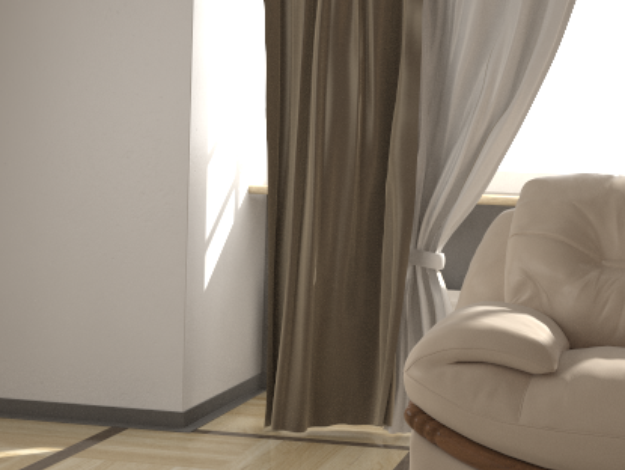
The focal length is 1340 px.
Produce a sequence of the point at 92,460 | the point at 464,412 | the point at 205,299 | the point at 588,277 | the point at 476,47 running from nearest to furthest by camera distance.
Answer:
the point at 464,412 → the point at 588,277 → the point at 92,460 → the point at 476,47 → the point at 205,299

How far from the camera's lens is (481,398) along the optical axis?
2.94 metres

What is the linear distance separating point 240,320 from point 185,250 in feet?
2.20

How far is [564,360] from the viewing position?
3054mm

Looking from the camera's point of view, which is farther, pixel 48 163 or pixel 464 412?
pixel 48 163

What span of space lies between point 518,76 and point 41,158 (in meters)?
1.59

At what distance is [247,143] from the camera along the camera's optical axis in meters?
4.98

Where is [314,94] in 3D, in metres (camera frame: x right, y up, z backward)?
(0.01, 0.45, -4.34)

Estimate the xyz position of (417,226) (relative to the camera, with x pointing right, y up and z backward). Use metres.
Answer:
(0.35, 0.03, -4.40)

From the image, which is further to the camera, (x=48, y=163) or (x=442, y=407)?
(x=48, y=163)

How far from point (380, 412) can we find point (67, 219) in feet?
3.99

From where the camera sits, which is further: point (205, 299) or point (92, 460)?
point (205, 299)

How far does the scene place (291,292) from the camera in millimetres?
4378

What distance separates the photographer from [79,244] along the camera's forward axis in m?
4.48

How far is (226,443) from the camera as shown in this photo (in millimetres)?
4225

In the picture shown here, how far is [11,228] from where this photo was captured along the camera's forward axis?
454cm

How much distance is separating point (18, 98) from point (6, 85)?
0.06 meters

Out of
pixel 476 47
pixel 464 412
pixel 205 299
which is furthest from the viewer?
pixel 205 299

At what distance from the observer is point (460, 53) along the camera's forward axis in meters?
4.31

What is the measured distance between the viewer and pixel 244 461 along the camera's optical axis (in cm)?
398

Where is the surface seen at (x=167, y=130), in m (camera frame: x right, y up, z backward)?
(-0.47, 0.34, -4.38)

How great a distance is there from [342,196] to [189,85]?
61cm

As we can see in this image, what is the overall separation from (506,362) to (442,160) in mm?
1536
